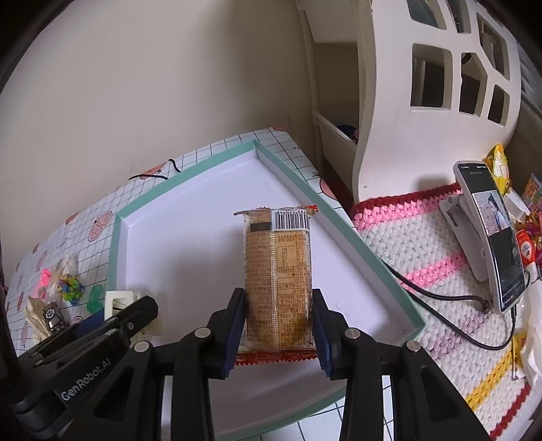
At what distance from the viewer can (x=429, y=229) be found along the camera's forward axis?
0.184 metres

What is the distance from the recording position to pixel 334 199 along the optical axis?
0.222 metres

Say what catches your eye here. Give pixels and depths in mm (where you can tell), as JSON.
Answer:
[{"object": "phone", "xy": [491, 234]}, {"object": "crocheted mat", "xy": [416, 257], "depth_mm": 170}, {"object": "brown wrapped snack bar", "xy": [277, 278], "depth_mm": 103}]

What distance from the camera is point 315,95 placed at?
0.348 m

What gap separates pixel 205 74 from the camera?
0.288m

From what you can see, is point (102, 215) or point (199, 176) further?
point (102, 215)

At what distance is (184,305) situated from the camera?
6.56 inches

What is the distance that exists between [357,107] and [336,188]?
203 millimetres

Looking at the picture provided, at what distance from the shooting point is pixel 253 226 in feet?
0.370

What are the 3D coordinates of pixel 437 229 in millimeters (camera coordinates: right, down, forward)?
(184, -10, 182)

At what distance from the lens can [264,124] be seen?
399mm

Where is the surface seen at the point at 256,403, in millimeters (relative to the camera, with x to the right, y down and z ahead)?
(-13, 115, 112)

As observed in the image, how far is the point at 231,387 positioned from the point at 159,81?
47.2cm

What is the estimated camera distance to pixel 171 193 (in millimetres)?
260

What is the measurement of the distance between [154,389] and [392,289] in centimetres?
14.4

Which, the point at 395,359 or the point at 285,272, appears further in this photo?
the point at 285,272

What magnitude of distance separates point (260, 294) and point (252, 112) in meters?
0.399
